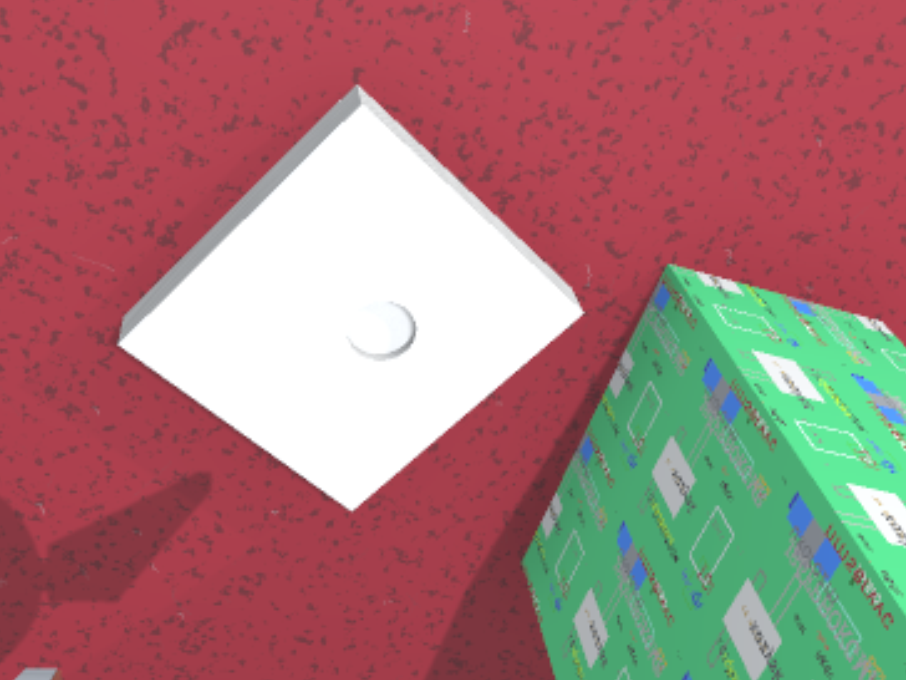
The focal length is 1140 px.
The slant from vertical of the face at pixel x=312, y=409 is 90 deg.
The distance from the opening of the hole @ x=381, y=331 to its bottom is 0.4 centimetres.
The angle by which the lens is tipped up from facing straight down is 32 deg.
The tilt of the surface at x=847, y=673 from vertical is 0 deg.
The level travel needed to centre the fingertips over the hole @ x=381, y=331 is 6.2 centimetres.
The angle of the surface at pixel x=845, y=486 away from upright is 0 deg.
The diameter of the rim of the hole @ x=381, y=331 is 2.2 centimetres.
